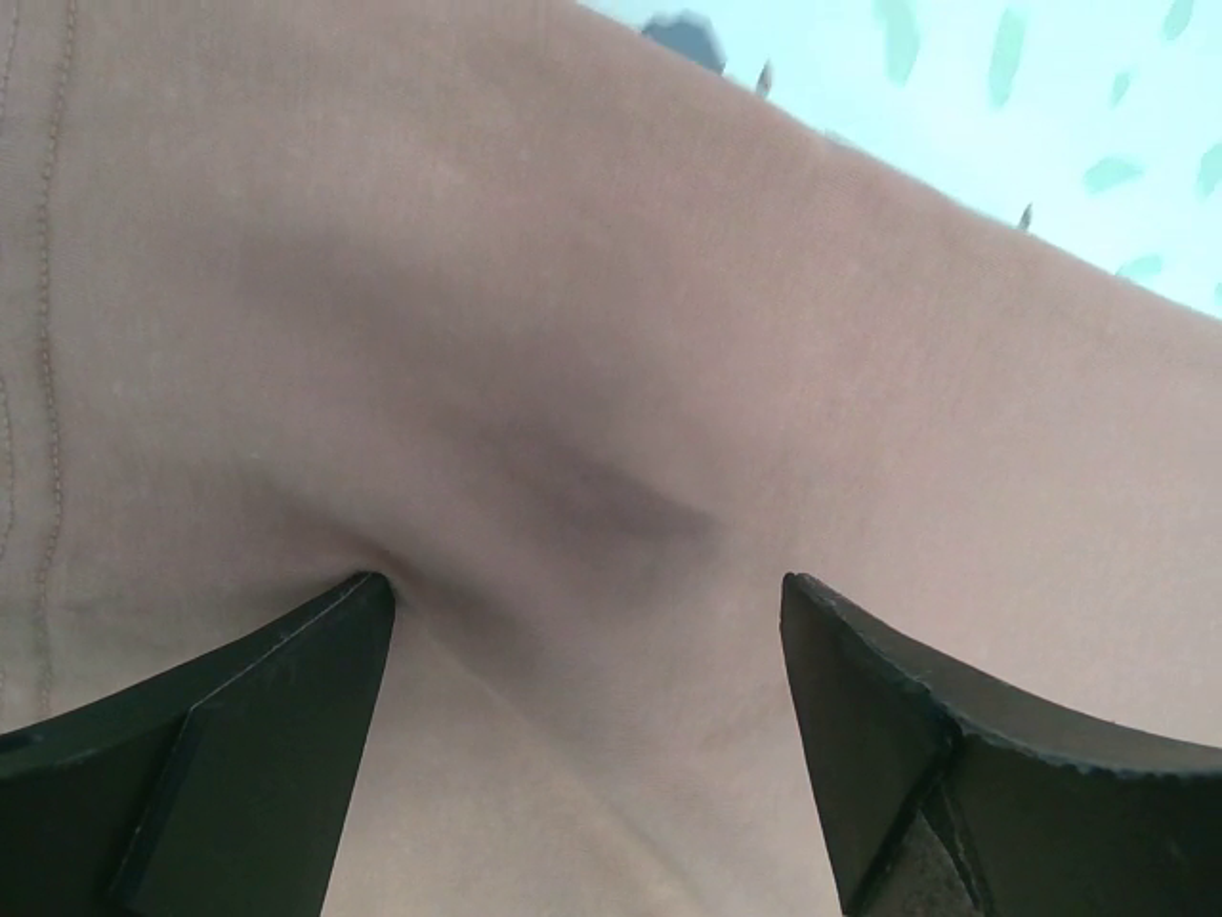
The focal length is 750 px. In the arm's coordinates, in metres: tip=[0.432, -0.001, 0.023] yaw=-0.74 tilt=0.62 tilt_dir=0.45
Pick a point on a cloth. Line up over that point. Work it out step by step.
Cloth: pixel (472, 300)
Where the gripper would land: (569, 563)
Error right in the picture ≈ -0.018 m
Error up in the picture ≈ 0.055 m
Picture right, in the arm's axes = (cos(yaw), sin(yaw)) = (cos(-0.74), sin(-0.74)) = (0.738, -0.674)
Picture up, in the arm's axes = (-sin(yaw), cos(yaw)) = (0.674, 0.738)
Move = error right * picture right + error up * picture up = -0.018 * (0.738, -0.674) + 0.055 * (0.674, 0.738) = (0.024, 0.053) m
Goal = tip + move = (0.432, -0.001) + (0.024, 0.053) = (0.456, 0.052) m
Length of the move = sqrt(0.024^2 + 0.053^2) = 0.058 m
Lined up already (within 0.02 m)? 0.058 >= 0.02, so no
